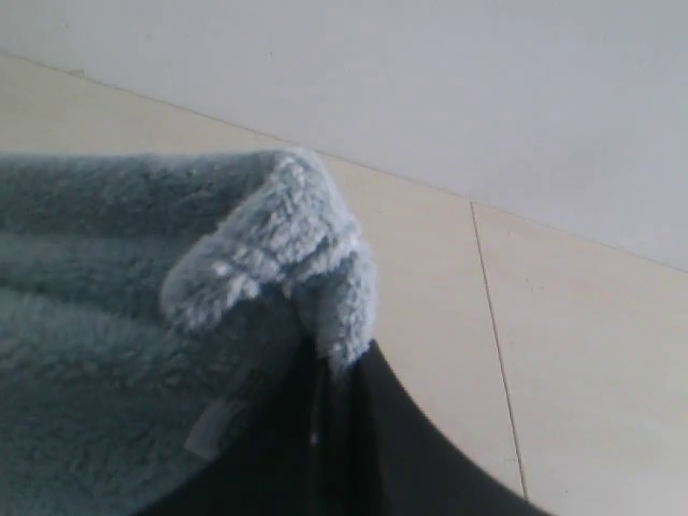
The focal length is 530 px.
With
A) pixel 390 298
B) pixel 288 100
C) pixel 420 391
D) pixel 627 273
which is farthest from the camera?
pixel 627 273

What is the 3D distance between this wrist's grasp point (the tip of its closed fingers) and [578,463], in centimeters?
54.2

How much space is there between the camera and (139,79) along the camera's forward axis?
69.8 centimetres

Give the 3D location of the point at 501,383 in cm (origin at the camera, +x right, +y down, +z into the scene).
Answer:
(17.7, 16.5, 59.4)

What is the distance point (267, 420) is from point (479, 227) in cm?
73.0

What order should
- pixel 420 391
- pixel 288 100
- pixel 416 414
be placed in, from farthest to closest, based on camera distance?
pixel 288 100, pixel 420 391, pixel 416 414

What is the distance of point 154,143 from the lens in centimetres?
67.9

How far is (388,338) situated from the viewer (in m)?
0.585

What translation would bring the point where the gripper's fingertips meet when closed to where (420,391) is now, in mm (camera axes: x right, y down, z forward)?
(82, 131, 431)

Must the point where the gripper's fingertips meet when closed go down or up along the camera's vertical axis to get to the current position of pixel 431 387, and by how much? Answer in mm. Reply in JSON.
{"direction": "down", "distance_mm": 129}

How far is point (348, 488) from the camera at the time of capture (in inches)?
3.85

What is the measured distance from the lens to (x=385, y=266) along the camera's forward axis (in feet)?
2.165

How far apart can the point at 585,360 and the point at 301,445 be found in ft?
2.210

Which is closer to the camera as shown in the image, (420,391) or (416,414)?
(416,414)

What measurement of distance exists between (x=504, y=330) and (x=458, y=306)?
0.204 feet

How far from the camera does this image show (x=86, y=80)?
2.330ft

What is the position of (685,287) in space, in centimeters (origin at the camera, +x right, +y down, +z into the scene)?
(54.4, 8.3, 84.8)

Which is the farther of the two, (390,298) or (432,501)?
(390,298)

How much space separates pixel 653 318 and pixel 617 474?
0.938 ft

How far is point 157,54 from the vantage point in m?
0.668

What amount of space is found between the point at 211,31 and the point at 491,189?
0.444 metres

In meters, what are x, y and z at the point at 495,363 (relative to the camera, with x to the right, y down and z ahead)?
(0.175, 0.148, 0.609)

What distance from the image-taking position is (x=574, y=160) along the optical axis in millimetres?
735

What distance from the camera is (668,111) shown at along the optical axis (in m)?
0.665

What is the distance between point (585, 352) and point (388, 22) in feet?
1.544

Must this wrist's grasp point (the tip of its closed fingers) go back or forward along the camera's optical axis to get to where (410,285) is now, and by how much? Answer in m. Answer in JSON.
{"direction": "forward", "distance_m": 0.530}

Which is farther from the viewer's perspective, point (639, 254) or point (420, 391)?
point (639, 254)
